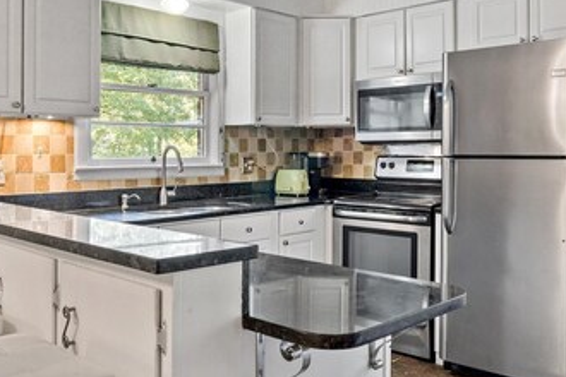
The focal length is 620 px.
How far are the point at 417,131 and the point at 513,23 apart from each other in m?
0.84

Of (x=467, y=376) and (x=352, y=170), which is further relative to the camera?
(x=352, y=170)

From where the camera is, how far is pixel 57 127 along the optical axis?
133 inches

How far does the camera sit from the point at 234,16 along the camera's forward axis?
4.20 metres

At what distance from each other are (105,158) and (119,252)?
8.21 feet

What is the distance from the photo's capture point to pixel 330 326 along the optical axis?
1.26m

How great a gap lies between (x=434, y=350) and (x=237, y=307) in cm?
269

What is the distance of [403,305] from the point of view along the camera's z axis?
1422mm

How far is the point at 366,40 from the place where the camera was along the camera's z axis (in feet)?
14.3

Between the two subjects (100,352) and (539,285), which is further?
(539,285)

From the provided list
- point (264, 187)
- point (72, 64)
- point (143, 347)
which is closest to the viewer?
point (143, 347)

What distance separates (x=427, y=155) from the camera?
4247mm

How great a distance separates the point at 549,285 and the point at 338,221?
1.39m

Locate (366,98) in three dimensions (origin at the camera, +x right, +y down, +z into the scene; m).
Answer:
(0.57, -0.62, 4.32)

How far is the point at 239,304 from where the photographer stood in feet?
4.49

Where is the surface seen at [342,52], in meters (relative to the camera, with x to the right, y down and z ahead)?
(0.42, -0.97, 4.44)

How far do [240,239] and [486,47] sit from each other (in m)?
1.81

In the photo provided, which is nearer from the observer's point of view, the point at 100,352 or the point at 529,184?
the point at 100,352

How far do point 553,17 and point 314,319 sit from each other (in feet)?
9.47

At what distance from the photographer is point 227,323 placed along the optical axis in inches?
53.0

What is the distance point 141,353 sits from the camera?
1321mm

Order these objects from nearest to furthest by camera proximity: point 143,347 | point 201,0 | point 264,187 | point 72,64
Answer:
point 143,347, point 72,64, point 201,0, point 264,187

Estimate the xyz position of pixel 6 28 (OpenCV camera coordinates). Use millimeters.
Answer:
(-1285, -743, 2810)
